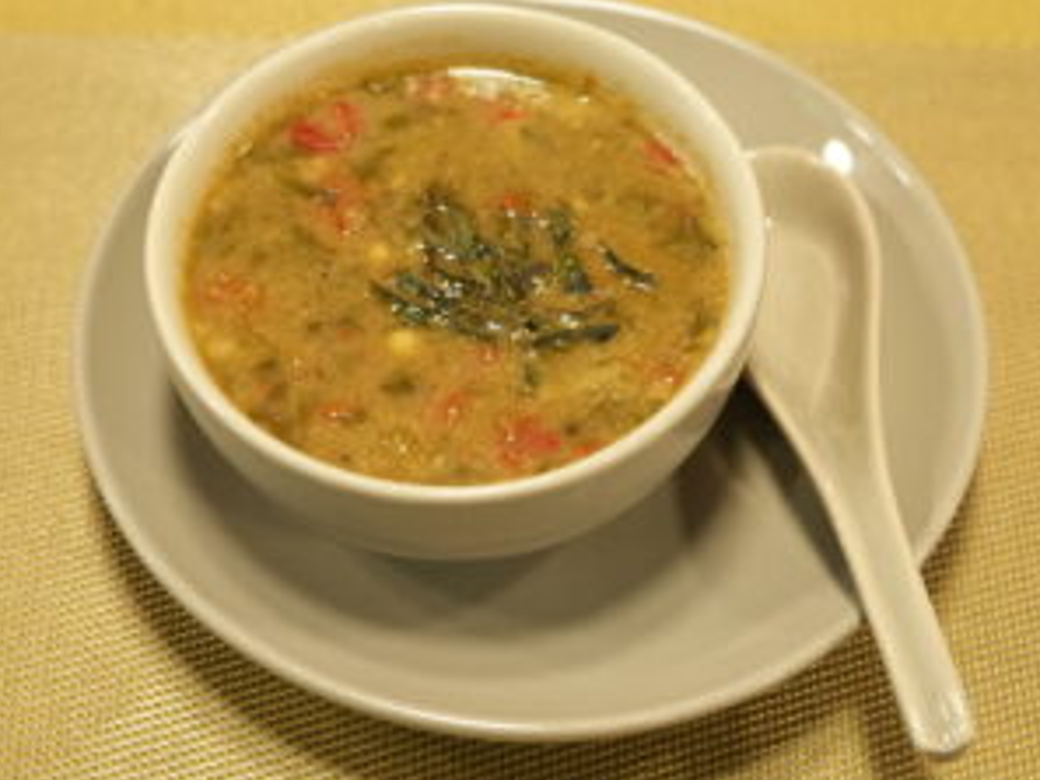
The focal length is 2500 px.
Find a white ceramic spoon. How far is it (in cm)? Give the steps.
Location: (849, 421)
Edge pixels: (779, 148), (940, 757)
Size in pixels = √((940 - 779)² + (757 - 148)²) = 630 px
Actual size ≈ 12.3 cm
Depth = focal length · actual size / size in pixels = 2500 · 12.3 / 630 = 48.8 cm
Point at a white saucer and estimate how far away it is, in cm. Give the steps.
Location: (593, 592)
Edge pixels: (166, 585), (978, 383)
Size in pixels = √((978 - 166)² + (585 - 383)²) = 837 px
Actual size ≈ 15.9 cm
Depth = focal length · actual size / size in pixels = 2500 · 15.9 / 837 = 47.5 cm
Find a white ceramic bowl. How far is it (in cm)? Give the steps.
Location: (488, 501)
Edge pixels: (432, 12), (481, 557)
Size in pixels = √((481 - 432)² + (557 - 12)²) = 547 px
Actual size ≈ 9.9 cm
Depth = focal length · actual size / size in pixels = 2500 · 9.9 / 547 = 45.2 cm
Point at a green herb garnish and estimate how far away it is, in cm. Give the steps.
Location: (502, 281)
Edge pixels: (372, 285), (653, 285)
Size in pixels = 653 - 372 = 281 px
Actual size ≈ 5.3 cm
Depth = focal length · actual size / size in pixels = 2500 · 5.3 / 281 = 47.2 cm
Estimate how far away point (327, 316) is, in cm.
46.8
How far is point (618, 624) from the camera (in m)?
0.470
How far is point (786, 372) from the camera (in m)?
0.492
